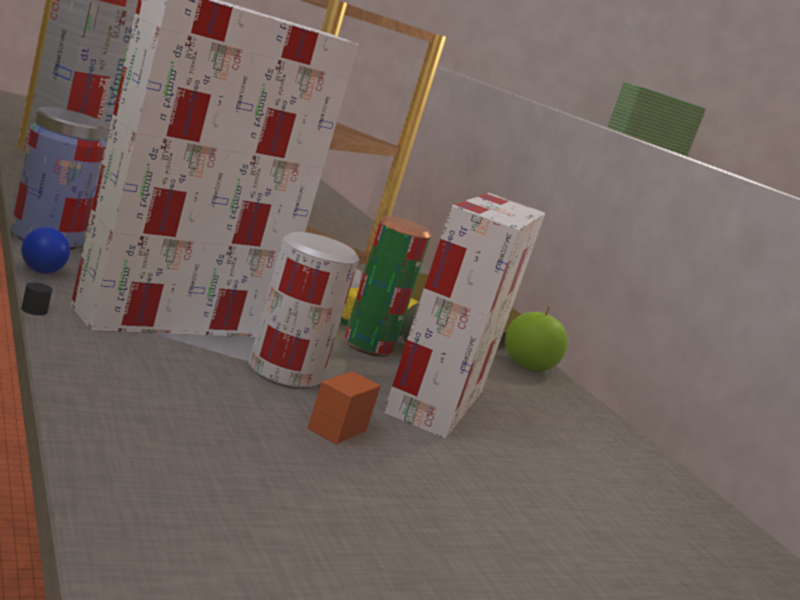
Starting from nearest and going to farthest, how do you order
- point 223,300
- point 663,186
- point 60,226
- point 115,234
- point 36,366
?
point 36,366 < point 115,234 < point 223,300 < point 60,226 < point 663,186

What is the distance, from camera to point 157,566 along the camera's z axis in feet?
1.669

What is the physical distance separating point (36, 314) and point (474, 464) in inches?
15.07

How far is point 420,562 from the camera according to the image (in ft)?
1.952

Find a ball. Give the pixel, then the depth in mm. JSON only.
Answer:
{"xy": [45, 250], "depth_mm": 853}

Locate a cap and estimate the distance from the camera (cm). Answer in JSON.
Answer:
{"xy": [36, 299], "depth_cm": 77.4}

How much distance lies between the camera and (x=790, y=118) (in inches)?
118.63

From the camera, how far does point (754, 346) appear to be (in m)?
1.099

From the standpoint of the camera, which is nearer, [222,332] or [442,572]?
[442,572]

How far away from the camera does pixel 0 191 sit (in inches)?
43.63

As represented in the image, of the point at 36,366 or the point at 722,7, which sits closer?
the point at 36,366

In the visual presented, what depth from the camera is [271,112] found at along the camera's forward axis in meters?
0.800

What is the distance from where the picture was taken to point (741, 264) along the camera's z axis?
3.719 ft

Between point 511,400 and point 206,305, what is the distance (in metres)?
0.316

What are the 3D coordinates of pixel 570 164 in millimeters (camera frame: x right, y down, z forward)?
(265, -211, 1457)

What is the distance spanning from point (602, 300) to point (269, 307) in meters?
0.688

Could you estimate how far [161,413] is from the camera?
0.681 meters

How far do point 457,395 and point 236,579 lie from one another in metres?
0.308

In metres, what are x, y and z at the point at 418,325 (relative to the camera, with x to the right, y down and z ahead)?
(0.015, 0.021, 0.783)
